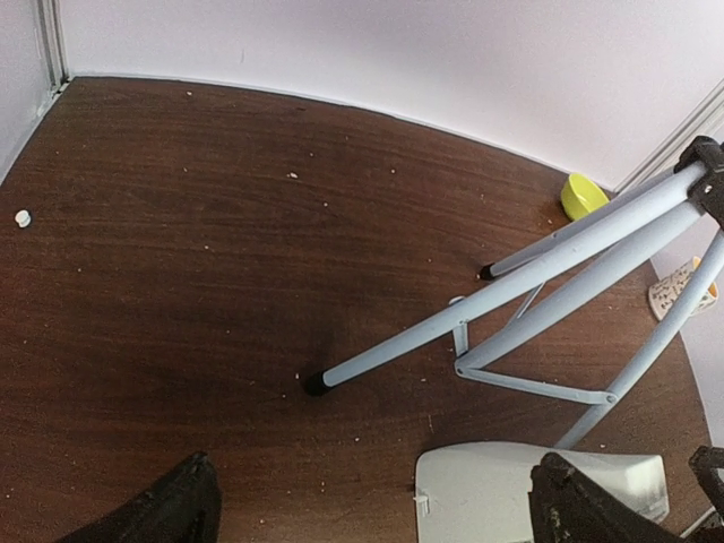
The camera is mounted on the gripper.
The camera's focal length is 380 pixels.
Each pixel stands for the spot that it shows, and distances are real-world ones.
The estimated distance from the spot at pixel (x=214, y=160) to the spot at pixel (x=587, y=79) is 0.623 metres.
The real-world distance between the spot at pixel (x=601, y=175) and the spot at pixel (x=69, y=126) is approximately 1.004 metres.
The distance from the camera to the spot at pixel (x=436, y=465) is 0.289 metres.
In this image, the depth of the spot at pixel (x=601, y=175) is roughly 0.752 metres.
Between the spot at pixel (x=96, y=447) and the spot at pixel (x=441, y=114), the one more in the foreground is the spot at pixel (x=96, y=447).
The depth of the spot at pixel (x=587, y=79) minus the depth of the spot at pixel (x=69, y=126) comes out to 0.184 metres.
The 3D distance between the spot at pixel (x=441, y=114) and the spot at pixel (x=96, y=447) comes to 0.650 metres.
